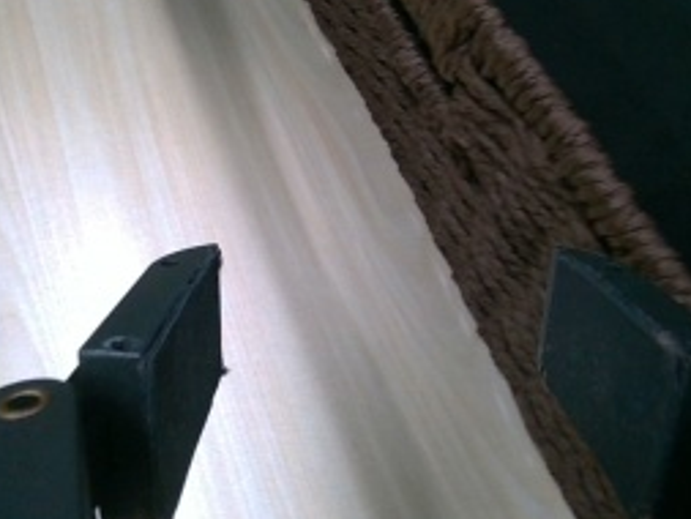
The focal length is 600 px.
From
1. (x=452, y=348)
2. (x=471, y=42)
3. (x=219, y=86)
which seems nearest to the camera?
(x=471, y=42)

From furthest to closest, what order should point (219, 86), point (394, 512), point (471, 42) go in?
point (219, 86)
point (394, 512)
point (471, 42)

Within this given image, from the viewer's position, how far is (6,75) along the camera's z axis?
0.925 feet

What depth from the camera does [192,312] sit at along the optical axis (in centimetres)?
8.5

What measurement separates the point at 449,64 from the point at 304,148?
4.55 inches

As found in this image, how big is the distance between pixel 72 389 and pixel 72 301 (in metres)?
0.187

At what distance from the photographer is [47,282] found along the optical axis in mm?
240

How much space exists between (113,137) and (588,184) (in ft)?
0.711

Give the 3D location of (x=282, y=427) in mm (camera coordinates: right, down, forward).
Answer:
(-23, 62, 221)

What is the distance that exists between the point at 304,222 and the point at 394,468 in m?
0.105

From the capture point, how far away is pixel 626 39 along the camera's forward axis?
0.225m

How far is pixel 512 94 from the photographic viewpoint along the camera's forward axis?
5.54 inches

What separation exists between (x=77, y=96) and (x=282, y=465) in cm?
19.6

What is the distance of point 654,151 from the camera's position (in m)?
0.212

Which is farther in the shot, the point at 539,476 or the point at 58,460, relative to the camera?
the point at 539,476

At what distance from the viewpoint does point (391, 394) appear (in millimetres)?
226

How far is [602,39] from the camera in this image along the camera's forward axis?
22.9 cm

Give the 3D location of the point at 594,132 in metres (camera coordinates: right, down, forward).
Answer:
(0.092, -0.047, 0.223)

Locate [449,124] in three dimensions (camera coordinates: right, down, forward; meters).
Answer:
(0.032, -0.042, 0.185)

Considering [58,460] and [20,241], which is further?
[20,241]

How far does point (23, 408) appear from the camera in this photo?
0.216 feet

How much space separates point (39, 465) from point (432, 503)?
0.179 meters

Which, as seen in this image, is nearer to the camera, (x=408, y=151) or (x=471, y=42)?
(x=471, y=42)
